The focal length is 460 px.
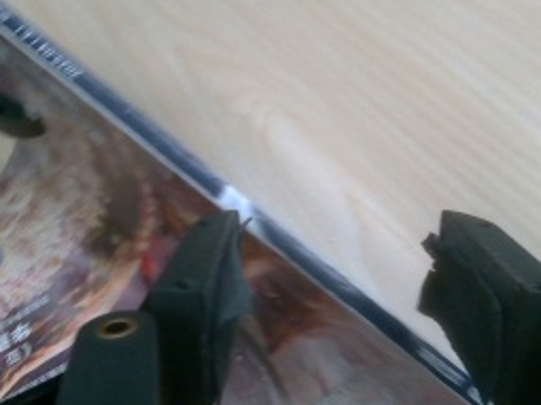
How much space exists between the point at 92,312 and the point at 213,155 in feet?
0.327

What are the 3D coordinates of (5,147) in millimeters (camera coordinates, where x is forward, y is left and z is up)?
(273, 151, 31)

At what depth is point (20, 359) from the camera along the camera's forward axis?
0.198 meters

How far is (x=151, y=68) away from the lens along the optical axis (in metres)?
0.296

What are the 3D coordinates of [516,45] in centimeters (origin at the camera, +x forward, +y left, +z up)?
(27.8, -15.2, 9.7)

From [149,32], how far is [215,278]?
0.281 m

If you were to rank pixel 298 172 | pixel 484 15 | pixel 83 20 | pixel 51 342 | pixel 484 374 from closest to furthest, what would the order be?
pixel 484 374
pixel 51 342
pixel 298 172
pixel 484 15
pixel 83 20

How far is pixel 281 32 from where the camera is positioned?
0.994 feet

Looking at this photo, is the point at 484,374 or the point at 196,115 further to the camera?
the point at 196,115

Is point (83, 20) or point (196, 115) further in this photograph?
point (83, 20)

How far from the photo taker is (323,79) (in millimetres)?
277

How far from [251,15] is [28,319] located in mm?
228

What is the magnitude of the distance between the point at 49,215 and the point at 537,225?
23.9cm

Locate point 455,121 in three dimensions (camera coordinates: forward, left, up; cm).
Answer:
(25.0, -10.2, 4.4)

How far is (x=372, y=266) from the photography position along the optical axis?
20.7cm

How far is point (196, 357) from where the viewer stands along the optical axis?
0.227 ft

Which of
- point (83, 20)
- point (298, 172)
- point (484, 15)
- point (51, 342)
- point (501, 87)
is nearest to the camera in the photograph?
point (51, 342)

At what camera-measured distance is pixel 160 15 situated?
325mm

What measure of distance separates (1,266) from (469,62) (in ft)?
0.914

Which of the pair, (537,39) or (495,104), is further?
(537,39)

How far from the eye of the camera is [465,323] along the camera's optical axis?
81 millimetres

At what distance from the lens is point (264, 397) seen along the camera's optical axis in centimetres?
16.8
